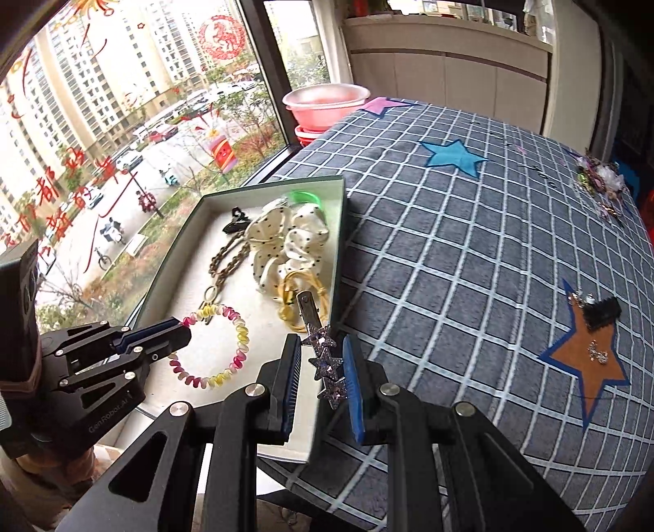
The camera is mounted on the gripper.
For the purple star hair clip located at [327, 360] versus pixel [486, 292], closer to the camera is the purple star hair clip located at [327, 360].
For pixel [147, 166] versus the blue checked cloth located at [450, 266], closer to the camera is the blue checked cloth located at [450, 266].
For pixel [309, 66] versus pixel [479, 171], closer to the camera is pixel [479, 171].
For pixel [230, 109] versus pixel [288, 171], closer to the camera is pixel [288, 171].
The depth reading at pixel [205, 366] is 8.2 inches.
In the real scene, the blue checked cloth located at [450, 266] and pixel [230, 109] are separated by 43.7 inches, point to point.
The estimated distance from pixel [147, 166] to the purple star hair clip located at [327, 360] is 37.5 inches.
